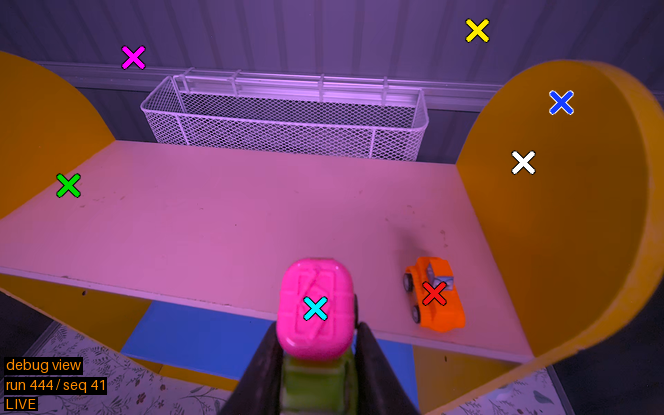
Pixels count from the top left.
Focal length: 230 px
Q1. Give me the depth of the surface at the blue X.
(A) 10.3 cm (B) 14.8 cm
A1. B

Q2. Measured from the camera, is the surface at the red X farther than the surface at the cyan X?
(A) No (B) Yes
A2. B

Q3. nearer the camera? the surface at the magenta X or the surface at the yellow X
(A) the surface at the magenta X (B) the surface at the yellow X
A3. B

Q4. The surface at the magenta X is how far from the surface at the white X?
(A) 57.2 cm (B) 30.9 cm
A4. A

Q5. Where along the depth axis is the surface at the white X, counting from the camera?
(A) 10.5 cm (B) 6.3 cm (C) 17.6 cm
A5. C

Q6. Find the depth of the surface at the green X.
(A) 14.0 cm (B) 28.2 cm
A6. B

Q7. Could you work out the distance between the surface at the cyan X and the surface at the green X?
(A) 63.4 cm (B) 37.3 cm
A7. B

